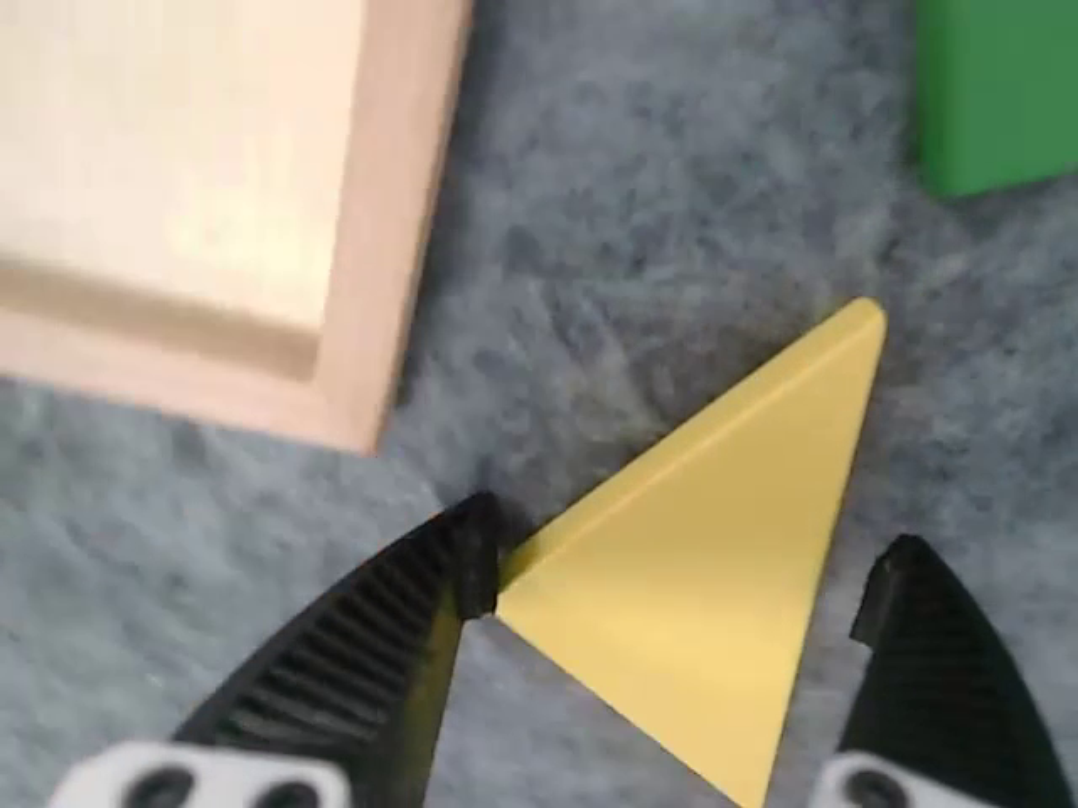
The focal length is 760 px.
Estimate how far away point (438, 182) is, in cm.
9.3
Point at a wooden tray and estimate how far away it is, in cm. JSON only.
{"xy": [219, 164], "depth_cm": 9.3}
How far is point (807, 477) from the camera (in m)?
0.102
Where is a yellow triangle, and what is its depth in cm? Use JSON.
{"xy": [667, 590], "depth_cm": 11.2}
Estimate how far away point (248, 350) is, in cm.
10.0
